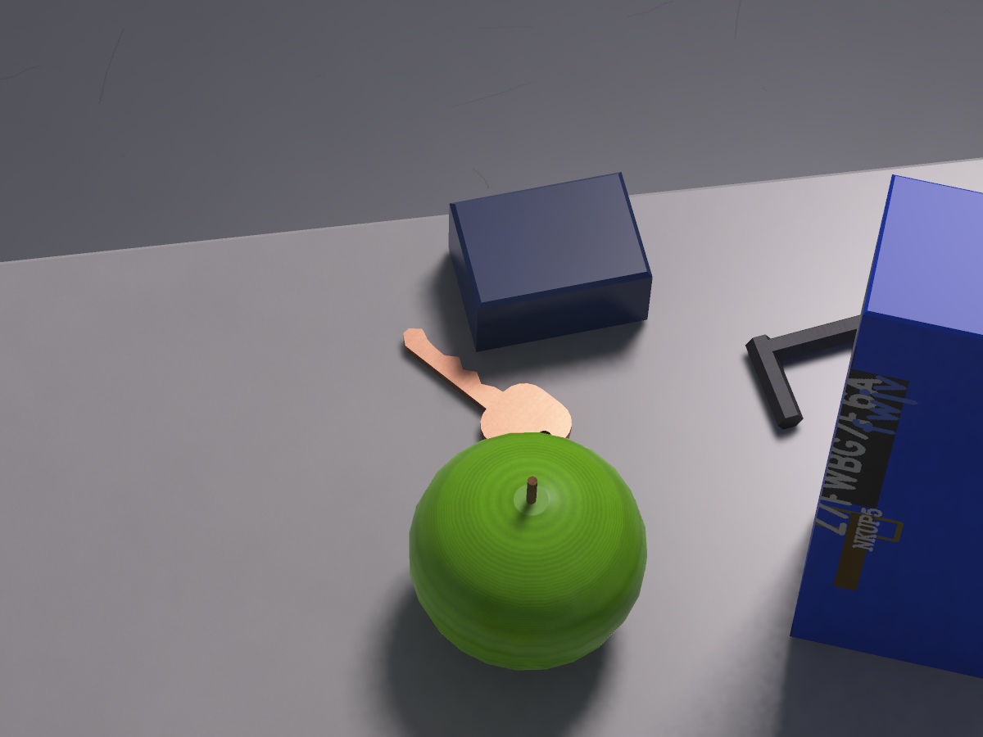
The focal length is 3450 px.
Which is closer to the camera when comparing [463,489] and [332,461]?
[463,489]

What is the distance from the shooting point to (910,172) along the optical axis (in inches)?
38.54

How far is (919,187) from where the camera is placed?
777 millimetres

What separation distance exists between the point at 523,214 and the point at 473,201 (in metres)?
0.01

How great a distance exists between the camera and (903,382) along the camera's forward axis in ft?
2.57

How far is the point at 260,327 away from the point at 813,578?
17.5cm

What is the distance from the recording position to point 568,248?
93.4cm

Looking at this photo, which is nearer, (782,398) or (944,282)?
(944,282)

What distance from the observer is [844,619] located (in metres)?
0.89

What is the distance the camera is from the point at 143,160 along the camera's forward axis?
1.79m

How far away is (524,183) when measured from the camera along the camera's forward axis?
5.873ft

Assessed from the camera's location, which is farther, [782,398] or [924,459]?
[782,398]

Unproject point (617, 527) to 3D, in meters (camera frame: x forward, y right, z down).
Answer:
(0.866, 0.032, 0.040)

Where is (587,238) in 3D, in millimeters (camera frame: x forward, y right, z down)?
(936, 26, -35)

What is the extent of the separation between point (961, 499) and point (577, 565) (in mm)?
99

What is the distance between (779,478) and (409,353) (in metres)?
0.11

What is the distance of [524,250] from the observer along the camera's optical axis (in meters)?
0.93

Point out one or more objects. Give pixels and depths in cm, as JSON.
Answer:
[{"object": "key", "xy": [495, 403], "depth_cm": 93.5}]
